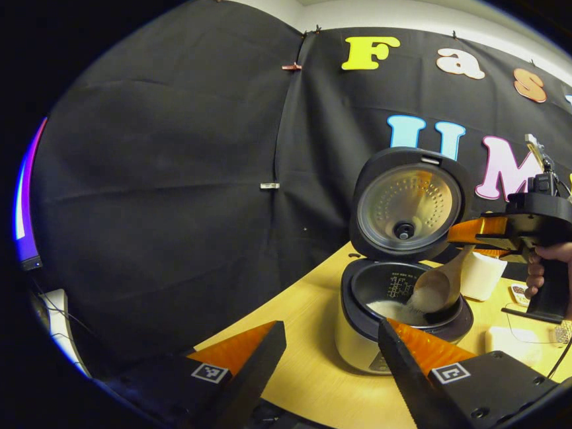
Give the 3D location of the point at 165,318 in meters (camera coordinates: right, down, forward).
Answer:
(-0.527, 0.451, 0.664)

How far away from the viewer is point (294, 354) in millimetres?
323

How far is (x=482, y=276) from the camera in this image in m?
0.385

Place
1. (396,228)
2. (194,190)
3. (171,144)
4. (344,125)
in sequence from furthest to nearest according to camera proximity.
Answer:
(344,125)
(194,190)
(171,144)
(396,228)

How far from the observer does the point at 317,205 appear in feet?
3.325

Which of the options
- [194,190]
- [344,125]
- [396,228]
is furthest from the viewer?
[344,125]

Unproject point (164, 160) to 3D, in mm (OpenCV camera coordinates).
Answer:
(-421, -206, 612)

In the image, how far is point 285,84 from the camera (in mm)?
904

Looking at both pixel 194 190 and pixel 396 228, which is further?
pixel 194 190

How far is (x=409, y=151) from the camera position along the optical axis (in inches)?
11.08

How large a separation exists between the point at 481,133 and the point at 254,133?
988 mm

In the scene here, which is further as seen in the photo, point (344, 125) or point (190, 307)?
point (344, 125)

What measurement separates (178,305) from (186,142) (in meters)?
0.699

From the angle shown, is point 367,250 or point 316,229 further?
point 316,229

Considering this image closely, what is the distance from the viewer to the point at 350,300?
0.296m

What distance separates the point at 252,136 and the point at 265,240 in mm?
572

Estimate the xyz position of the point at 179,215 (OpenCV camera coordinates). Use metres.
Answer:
(-0.391, -0.004, 0.702)

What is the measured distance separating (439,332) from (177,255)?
81.2cm

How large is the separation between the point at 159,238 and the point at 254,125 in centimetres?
64.2

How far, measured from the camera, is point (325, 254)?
1053 mm

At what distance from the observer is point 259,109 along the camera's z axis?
84.7 cm

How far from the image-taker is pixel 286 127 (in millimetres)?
971

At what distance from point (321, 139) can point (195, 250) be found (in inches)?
30.50
